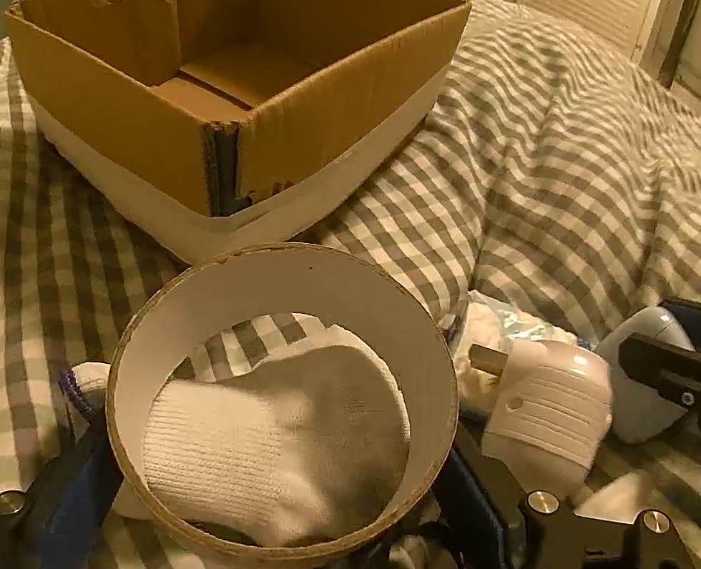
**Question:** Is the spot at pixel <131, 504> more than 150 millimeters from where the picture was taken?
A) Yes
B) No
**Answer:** B

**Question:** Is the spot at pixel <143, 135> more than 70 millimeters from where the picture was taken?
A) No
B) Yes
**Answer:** B

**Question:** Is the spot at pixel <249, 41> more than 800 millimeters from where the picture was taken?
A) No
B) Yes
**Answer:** A

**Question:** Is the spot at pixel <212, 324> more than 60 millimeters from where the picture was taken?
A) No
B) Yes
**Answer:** B

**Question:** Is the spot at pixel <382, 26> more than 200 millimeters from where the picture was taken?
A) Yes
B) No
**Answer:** A

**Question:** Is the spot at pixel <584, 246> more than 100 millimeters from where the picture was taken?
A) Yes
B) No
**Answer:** A

